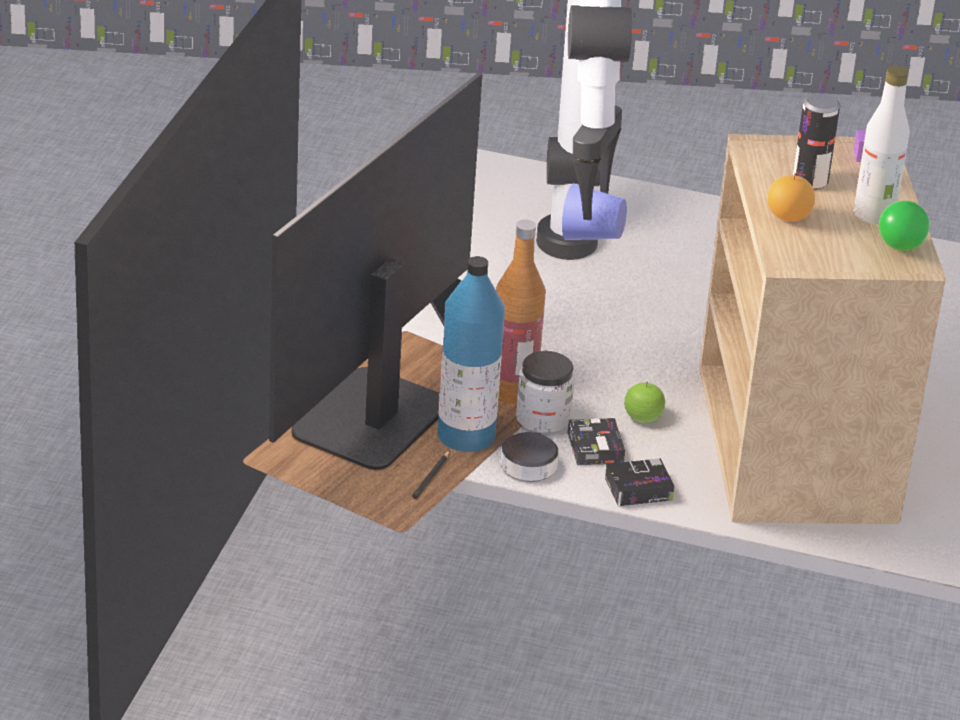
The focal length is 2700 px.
The box at (639,482) sits 3.97 m from the camera.
Going straight from the box at (639,482) to the bottle at (884,150) covers 0.61 m.
Along the camera's viewing axis, the bottle at (884,150) is 3.78 m out.
The distance from the camera to the point at (383,420) comes out to 4.08 m.
The point at (525,379) and the point at (506,445) are 0.11 m apart.
As the crow flies, the point at (664,414) to the point at (920,234) is 0.59 m.
In camera coordinates, the point at (506,445) has a depth of 4.02 m.
